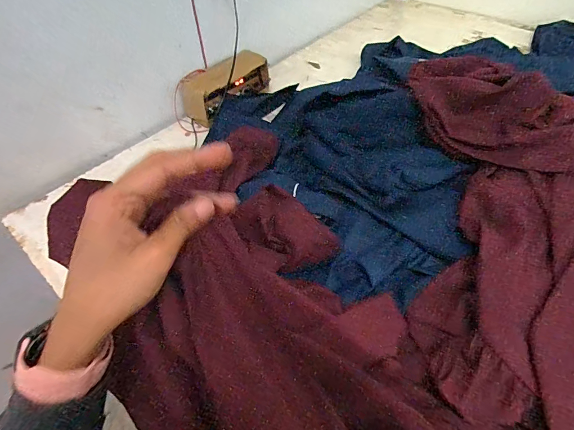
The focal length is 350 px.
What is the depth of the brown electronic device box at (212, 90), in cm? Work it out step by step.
Opposite edges: (183, 112), (266, 58)
Physical size ~ 19.9 cm
Size in pixels = sqrt((266 - 183)**2 + (112 - 58)**2) = 99 px
Distance from the camera = focal length * physical size / size in pixels = 350 * 19.9 / 99 = 70.4 cm
